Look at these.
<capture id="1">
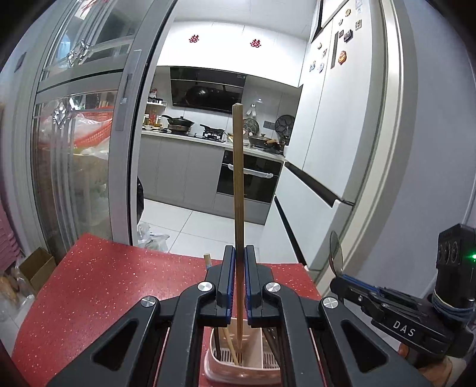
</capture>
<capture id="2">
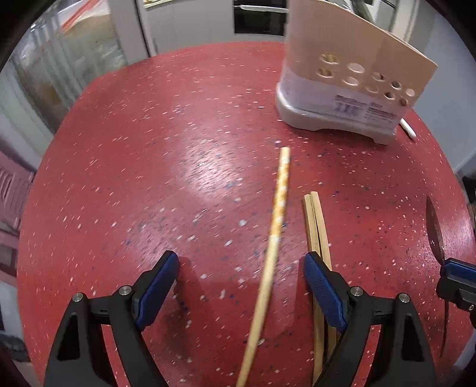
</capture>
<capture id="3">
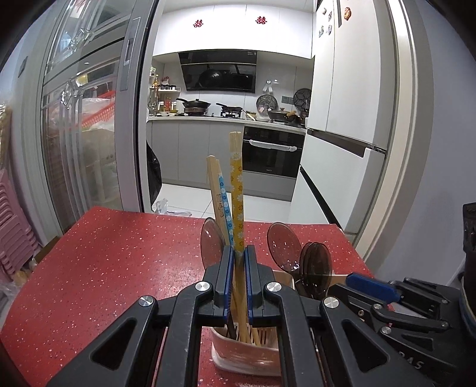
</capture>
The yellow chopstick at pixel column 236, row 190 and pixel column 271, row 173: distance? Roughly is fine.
176 cm
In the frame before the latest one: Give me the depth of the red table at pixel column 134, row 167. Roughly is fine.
15 cm
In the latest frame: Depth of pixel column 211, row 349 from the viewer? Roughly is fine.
18 cm
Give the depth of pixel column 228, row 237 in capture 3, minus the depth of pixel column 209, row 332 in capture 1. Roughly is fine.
-16 cm
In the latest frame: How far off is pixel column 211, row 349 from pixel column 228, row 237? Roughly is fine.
17 cm
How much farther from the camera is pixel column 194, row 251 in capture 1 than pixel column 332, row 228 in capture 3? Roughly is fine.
91 cm
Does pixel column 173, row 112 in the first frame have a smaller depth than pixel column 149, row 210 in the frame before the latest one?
no
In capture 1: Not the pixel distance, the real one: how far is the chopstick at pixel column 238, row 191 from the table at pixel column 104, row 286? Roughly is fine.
43 cm
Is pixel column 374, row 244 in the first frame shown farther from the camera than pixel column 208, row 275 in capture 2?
yes
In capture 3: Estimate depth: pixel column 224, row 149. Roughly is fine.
178 cm
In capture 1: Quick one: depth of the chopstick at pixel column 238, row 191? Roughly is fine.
11 cm
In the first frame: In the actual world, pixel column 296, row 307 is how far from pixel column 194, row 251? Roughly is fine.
142 cm
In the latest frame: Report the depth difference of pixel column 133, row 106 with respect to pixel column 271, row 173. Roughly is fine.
-148 cm
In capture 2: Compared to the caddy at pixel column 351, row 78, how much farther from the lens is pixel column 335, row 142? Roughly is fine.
6 cm
